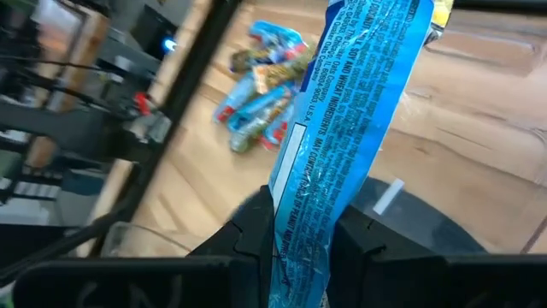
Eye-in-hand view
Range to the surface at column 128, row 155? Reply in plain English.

From the lens, the surface at column 128, row 155 is about 514 mm away.

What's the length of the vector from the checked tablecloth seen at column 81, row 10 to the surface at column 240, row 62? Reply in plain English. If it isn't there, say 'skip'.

skip

